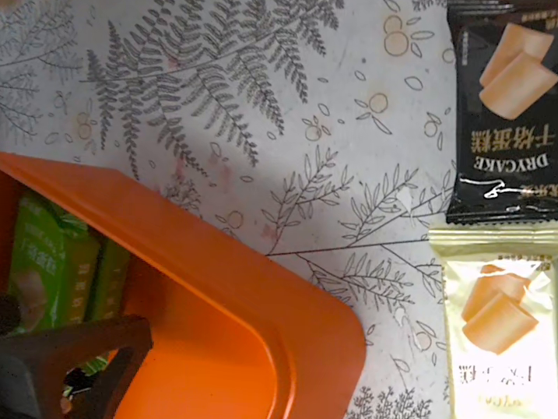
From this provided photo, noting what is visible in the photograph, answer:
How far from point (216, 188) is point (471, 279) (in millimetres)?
139

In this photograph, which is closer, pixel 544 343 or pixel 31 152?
pixel 544 343

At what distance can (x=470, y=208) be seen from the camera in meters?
0.189

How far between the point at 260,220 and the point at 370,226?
0.186 ft

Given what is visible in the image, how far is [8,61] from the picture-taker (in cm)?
36.6

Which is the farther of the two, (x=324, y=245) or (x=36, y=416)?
(x=324, y=245)

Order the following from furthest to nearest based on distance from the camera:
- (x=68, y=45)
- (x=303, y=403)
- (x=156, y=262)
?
(x=68, y=45) > (x=156, y=262) > (x=303, y=403)

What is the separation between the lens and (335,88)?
0.240 metres

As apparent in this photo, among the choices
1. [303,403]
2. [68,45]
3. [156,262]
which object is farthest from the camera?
[68,45]

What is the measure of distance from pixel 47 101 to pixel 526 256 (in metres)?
0.278

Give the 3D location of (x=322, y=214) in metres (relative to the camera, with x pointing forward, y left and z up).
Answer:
(0.241, -0.021, -0.002)

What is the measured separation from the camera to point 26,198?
30.0cm

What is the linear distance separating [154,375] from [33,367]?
3.95 inches

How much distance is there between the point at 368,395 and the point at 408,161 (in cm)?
9.6

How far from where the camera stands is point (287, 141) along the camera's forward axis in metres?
0.253

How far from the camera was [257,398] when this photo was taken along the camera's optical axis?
25.5cm

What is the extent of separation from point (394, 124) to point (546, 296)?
0.095m

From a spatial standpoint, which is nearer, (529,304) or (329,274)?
(529,304)

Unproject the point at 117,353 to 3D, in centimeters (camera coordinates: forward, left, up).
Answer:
(26.2, 6.6, -6.1)

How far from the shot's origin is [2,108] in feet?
1.207

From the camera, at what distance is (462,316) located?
0.183 metres

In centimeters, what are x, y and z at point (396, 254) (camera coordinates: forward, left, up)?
(21.9, -5.0, -1.8)

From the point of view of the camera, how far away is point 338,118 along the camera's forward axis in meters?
0.238
